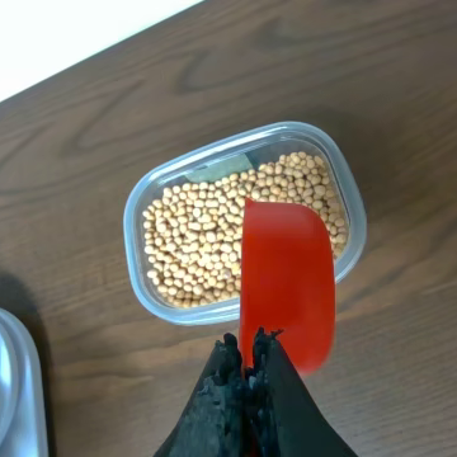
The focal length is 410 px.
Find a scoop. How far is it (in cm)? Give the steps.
Pixel: (288, 281)
Edges: (242, 285), (334, 288)
Size in the image = sqrt((334 - 242)**2 + (288 - 285)**2) = 92 px
Physical size ~ 2.7 cm
Depth = focal length * physical size / size in the image = 410 * 2.7 / 92 = 12.0 cm
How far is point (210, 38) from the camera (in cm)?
41.4
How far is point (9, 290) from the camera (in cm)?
40.2
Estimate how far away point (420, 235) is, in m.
0.30
